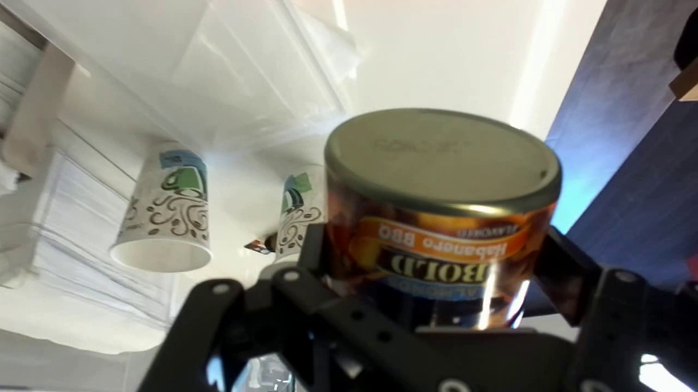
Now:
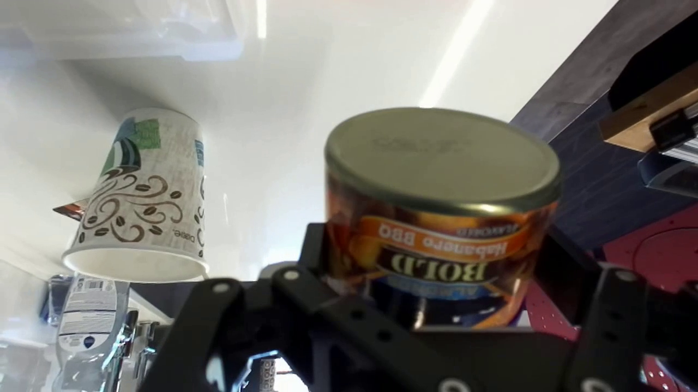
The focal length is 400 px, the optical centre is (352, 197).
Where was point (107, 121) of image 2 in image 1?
[277, 180]
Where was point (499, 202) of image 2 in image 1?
moved
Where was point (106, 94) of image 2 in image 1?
[276, 165]
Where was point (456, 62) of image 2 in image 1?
[493, 88]
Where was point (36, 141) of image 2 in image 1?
[238, 202]
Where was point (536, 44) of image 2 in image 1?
[548, 62]
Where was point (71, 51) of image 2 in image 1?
[258, 146]
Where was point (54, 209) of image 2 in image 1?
[245, 246]
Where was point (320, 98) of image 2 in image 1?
hidden
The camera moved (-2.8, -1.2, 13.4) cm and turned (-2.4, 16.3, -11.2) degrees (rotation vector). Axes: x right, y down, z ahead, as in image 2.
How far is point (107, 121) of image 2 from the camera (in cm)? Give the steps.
Same point in image 1: (277, 180)
Lens distortion: small
Corrected for the turn = (277, 180) rotated by (2.4, -16.3, 11.2) degrees = (156, 133)
Disparity in x = 156 − 107 = 49 px
Pixels from centre = 156 − 352 = -196 px
Depth = (focal length × move right − pixels from centre × move ahead) / disparity = (400 × (-2.8) − (-196) × 13.4) / 49 = (-1120 − (-2626.4)) / 49 = 1506.4 / 49 = 30.7 cm
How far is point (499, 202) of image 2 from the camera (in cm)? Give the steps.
Same point in image 1: it moved, so can't triangulate
Depth by eye ≈ 10.3 cm
